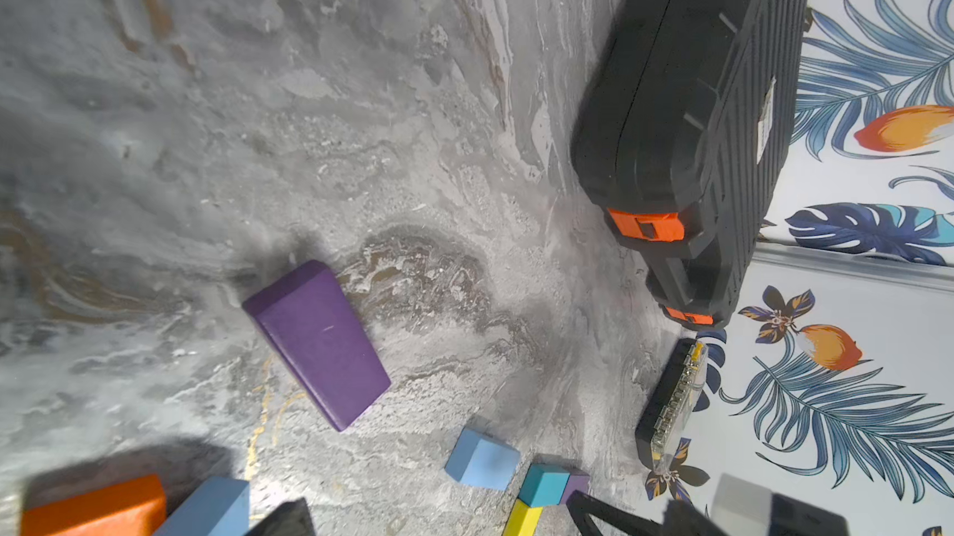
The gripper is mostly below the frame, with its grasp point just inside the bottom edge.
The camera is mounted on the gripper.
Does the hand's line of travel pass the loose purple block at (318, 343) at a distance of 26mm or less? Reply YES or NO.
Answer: NO
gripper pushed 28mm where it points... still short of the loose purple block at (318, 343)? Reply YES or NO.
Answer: YES
